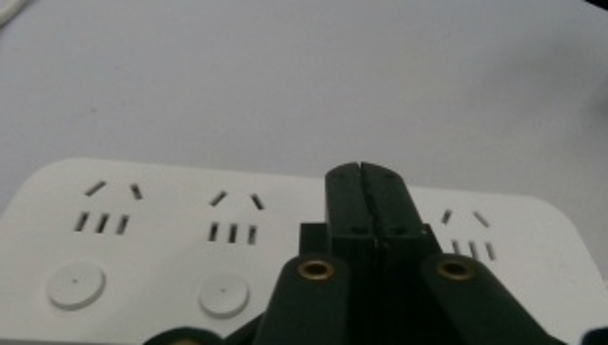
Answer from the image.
Query: Looking from the camera, how much further away is point column 196, row 272 than point column 491, row 276?
Result: 6.3 cm.
Query: How far does the power strip at column 192, row 256 sit from point column 210, row 264?
Result: 0.6 cm.
Query: Check whether point column 431, row 84 lies at a greater depth than the power strip at column 192, row 256.
Result: Yes.
Query: Who's farther from the camera here, point column 226, row 202 or point column 351, row 78?
Result: Point column 351, row 78.
